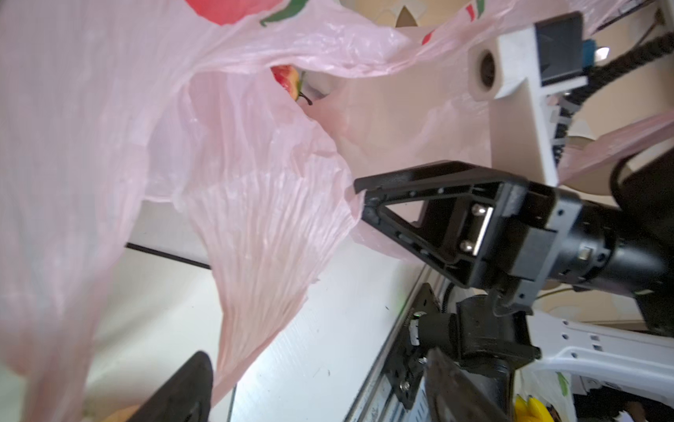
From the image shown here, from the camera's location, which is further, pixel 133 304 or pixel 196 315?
pixel 196 315

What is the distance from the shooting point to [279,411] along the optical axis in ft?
0.77

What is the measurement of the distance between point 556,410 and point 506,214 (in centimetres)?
74.7

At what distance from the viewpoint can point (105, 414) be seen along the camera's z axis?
0.15m

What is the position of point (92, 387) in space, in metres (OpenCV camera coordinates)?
(-0.147, 0.098, 0.147)

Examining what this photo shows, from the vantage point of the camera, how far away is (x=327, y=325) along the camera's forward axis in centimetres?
30.5

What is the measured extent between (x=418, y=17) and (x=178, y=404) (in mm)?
682

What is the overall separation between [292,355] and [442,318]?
24.3cm

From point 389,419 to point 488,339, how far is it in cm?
15.6

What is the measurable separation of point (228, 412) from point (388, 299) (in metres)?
0.27

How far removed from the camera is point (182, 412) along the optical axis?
0.232 ft

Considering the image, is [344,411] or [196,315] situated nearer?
[196,315]

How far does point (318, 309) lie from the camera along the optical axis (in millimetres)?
301

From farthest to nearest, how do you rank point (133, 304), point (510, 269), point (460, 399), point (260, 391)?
point (260, 391) → point (133, 304) → point (510, 269) → point (460, 399)

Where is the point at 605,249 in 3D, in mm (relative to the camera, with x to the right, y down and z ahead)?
(162, 22, 170)

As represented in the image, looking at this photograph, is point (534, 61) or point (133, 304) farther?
point (133, 304)

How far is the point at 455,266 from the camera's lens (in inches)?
6.42

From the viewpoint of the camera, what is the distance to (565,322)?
0.34 metres

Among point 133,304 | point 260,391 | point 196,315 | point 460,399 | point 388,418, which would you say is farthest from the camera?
point 388,418

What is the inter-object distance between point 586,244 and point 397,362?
27.8 cm

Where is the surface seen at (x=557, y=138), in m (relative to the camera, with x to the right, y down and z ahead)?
(0.132, -0.040, 0.168)

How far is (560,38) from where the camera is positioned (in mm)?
146

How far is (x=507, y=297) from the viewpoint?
0.499 feet
